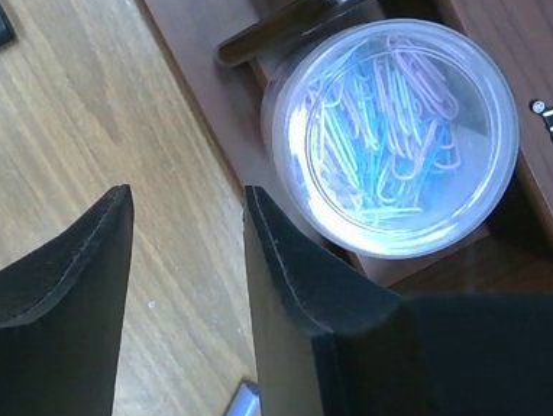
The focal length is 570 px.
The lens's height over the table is 27.5cm.
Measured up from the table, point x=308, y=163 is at 12.9cm.
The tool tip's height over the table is 12.8cm.
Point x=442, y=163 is 13.1cm above the table.
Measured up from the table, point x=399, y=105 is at 12.4cm.
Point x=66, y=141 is 0.0cm above the table.
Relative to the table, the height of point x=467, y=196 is 13.8cm.
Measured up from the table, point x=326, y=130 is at 12.5cm.
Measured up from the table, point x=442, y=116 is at 13.0cm.
